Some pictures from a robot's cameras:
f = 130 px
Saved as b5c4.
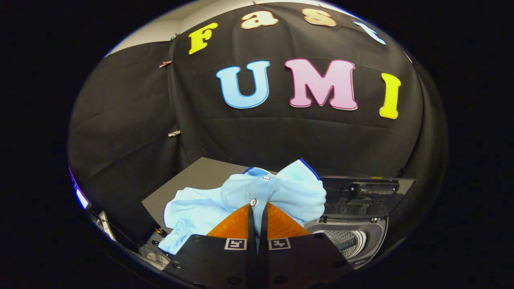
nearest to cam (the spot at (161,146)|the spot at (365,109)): The spot at (365,109).
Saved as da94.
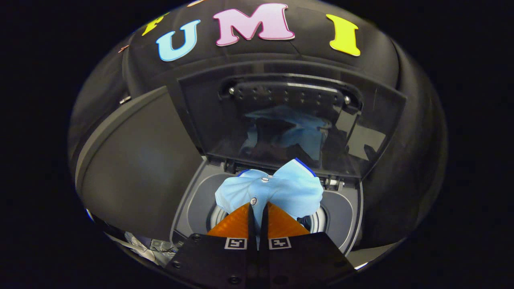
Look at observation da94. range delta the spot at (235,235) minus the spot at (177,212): -16 cm.
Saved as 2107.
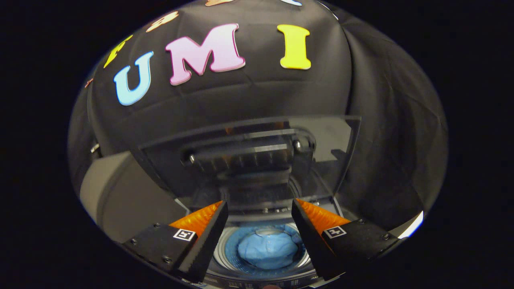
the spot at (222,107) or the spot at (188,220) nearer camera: The spot at (188,220).
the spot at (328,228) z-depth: 7 cm.
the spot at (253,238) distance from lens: 83 cm.
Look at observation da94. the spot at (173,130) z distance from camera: 24 cm.
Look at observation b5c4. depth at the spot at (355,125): 55 cm.
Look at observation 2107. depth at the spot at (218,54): 40 cm.
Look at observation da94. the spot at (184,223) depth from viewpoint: 22 cm.
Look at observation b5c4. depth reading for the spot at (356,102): 49 cm.
